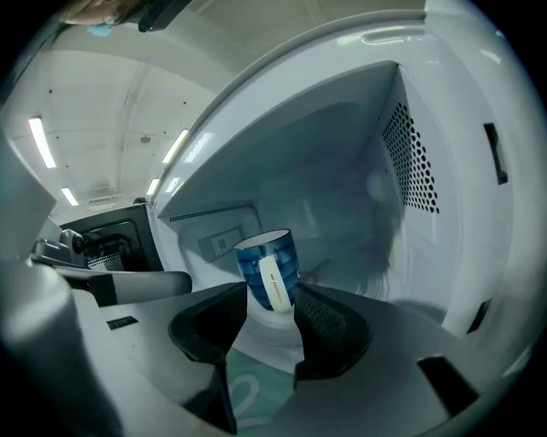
camera-to-spot at (191,187) distance ... 110 millimetres
more distant of the spot at (173,118) / the spot at (236,206) ... The spot at (173,118)
the spot at (251,218) distance to camera ... 366 millimetres
